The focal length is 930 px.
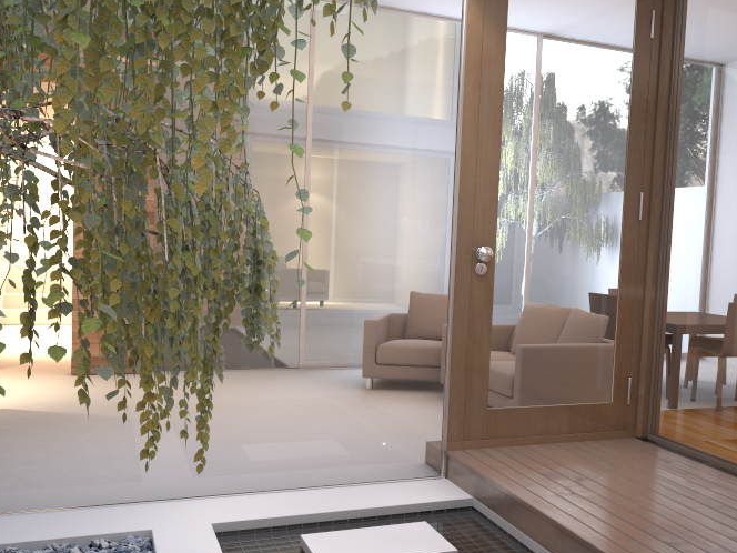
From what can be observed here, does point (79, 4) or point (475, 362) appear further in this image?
point (475, 362)

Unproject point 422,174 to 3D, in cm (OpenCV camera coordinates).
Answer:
(25, -48, 453)

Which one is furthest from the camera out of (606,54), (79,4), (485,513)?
(606,54)

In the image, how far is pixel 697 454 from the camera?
172 inches

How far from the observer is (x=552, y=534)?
135 inches

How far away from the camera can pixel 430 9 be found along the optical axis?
4505 millimetres

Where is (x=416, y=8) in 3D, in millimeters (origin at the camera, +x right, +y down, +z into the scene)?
(210, -1235, 4488)

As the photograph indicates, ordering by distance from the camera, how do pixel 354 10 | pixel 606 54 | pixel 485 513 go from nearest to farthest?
pixel 485 513 → pixel 354 10 → pixel 606 54

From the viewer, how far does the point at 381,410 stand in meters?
4.54

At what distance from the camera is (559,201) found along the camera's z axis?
15.5 feet

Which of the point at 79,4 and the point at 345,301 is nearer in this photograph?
the point at 79,4

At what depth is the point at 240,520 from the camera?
4016mm

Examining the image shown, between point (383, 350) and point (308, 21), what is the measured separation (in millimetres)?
1502

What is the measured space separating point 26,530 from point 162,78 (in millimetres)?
2805

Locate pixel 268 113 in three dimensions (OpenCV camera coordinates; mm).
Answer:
(-417, -698, 4355)

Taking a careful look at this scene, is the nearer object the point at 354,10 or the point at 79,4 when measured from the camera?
the point at 79,4

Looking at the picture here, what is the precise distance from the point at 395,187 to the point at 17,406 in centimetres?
176

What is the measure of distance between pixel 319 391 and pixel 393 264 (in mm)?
667

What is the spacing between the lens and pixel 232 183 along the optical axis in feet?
8.17

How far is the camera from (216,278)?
2376mm

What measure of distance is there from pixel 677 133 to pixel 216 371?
3.16 metres

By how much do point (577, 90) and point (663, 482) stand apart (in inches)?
80.2

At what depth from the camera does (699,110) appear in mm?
4518
